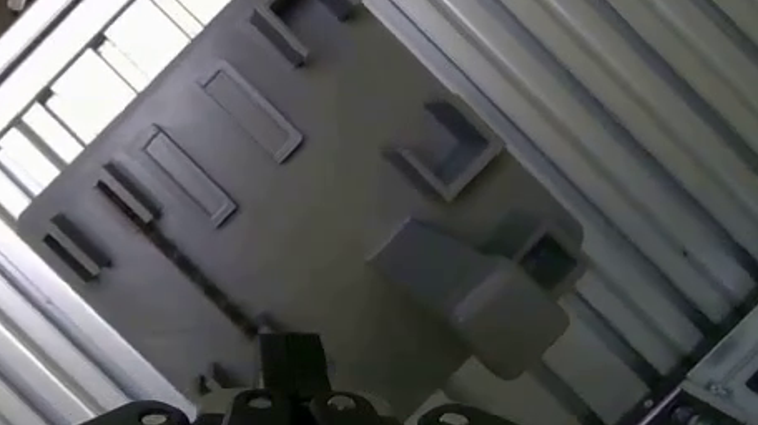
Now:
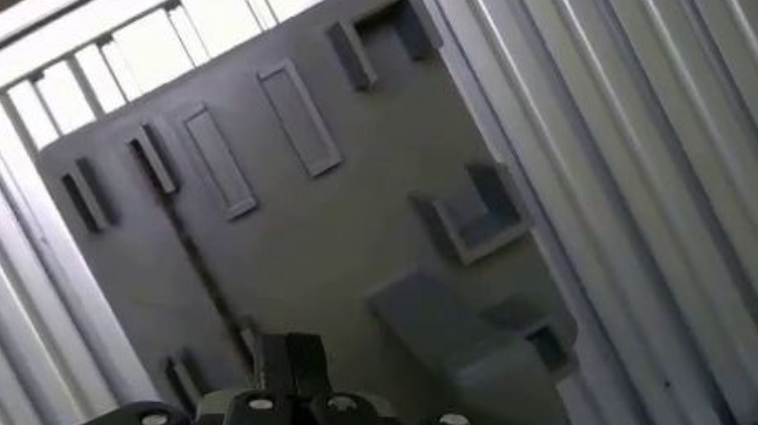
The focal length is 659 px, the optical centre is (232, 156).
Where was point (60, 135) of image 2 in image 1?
[32, 198]
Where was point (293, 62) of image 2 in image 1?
[227, 60]
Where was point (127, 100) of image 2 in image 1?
[84, 145]
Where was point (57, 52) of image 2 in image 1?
[5, 120]
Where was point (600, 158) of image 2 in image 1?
[552, 57]
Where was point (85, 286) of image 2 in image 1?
[101, 333]
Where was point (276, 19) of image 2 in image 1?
[201, 23]
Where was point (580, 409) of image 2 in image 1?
[609, 301]
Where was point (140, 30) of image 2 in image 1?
[76, 75]
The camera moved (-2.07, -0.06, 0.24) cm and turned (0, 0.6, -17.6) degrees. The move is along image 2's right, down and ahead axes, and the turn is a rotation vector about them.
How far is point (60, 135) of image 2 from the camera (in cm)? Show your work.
Match in image 1: (32, 198)
Lens distortion: small
Corrected for the turn = (32, 198) rotated by (0, -0.6, 17.6) degrees = (21, 134)
Shift in x = 21 - 60 = -39 px
Pixels from centre = 21 - 232 = -211 px
Depth = (focal length × move right - pixels from centre × move ahead) / shift = (659 × (-2.07) - (-211) × 0.24) / (-39) = (-1364.13 - (-50.64)) / (-39) = -1313.49 / (-39) = 33.7 cm
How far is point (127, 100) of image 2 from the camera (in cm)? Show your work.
Match in image 1: (84, 145)
Lens distortion: small
Corrected for the turn = (84, 145) rotated by (0, -0.6, 17.6) degrees = (87, 100)
Shift in x = 87 - 127 = -40 px
Pixels from centre = 87 - 232 = -145 px
Depth = (focal length × move right - pixels from centre × move ahead) / shift = (659 × (-2.07) - (-145) × 0.24) / (-40) = (-1364.13 - (-34.8)) / (-40) = -1329.33 / (-40) = 33.2 cm
